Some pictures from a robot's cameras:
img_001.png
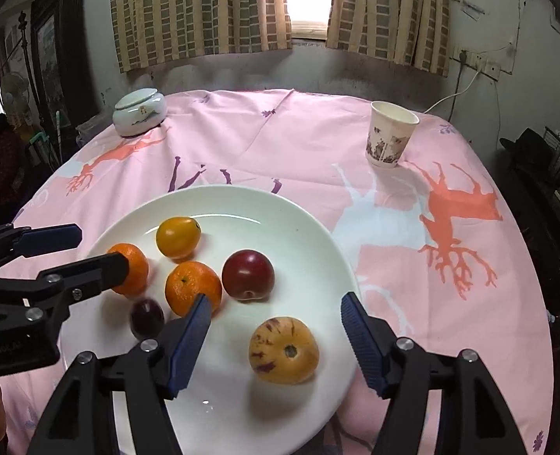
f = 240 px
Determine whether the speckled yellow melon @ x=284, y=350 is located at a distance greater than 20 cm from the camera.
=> no
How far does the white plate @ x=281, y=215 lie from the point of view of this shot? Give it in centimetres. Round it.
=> I'd say 22 cm.
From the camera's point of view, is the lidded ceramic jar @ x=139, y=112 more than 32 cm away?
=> yes
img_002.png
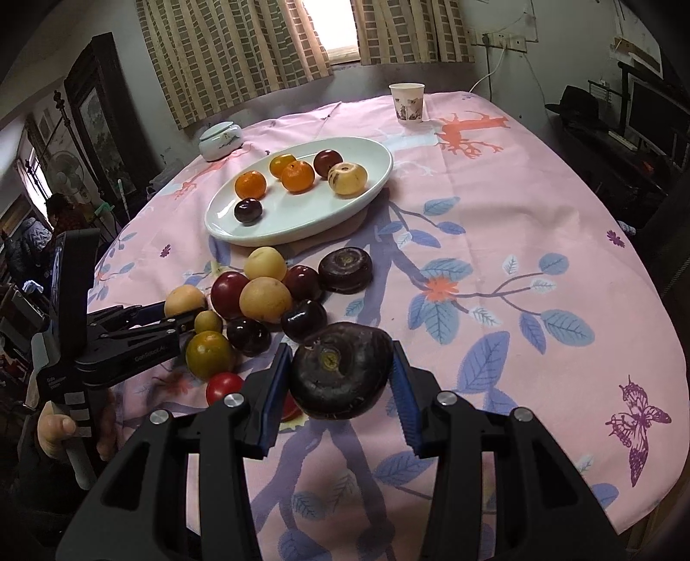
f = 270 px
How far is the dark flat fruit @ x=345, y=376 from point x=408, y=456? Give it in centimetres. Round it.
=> I get 6 cm.
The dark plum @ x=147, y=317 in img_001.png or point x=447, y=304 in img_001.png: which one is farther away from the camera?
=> The more distant is point x=447, y=304 in img_001.png.
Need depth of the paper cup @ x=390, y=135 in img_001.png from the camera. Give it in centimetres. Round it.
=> The camera is 28 cm from the paper cup @ x=390, y=135 in img_001.png.
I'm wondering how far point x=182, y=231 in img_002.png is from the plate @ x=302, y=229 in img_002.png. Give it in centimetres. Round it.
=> Roughly 28 cm.
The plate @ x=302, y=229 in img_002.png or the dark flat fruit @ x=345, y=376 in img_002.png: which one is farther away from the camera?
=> The plate is the farther one.
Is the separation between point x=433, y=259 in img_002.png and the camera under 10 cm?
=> no
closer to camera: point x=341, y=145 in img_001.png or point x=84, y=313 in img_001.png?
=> It looks like point x=84, y=313 in img_001.png is nearer.
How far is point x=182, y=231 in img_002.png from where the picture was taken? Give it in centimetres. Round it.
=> That's 38 cm.
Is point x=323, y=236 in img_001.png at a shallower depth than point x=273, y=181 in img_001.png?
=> yes
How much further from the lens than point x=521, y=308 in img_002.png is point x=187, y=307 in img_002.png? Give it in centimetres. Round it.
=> Point x=187, y=307 in img_002.png sits 6 cm further back.
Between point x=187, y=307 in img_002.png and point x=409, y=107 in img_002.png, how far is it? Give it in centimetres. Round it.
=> The distance is about 51 cm.
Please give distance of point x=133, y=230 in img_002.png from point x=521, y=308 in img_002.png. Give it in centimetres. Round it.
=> Around 69 cm.
